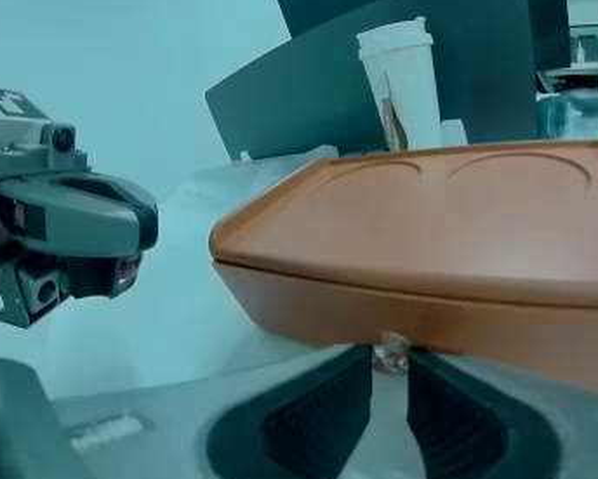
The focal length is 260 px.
- Estimate the camera's range to the spot at pixel (x=529, y=306). Answer in a sentence.
- The range from the camera to the spot at pixel (x=529, y=306) is 2.4 inches.
- Need depth of the spot at pixel (x=397, y=271) from the camera. Answer in a sentence.
- The camera sees the spot at pixel (x=397, y=271) at a depth of 3.7 inches.
- Do you have the paper cup in sight? Answer yes or no.
- Yes.
